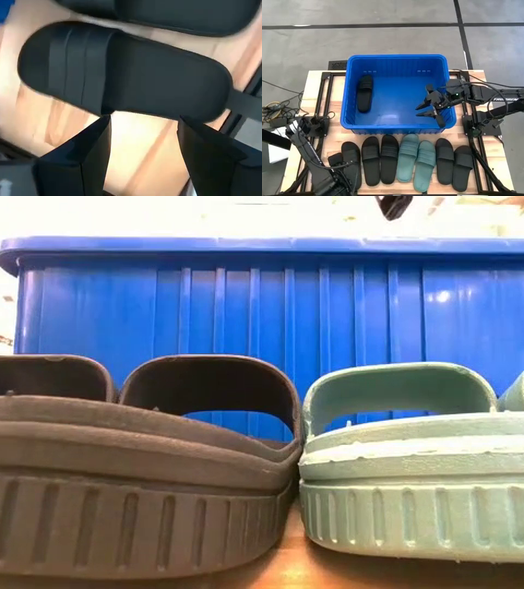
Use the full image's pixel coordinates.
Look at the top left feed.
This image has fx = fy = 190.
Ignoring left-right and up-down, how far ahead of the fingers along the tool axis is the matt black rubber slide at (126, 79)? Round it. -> Roughly 12 centimetres.
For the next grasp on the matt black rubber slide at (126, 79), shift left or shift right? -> Left.
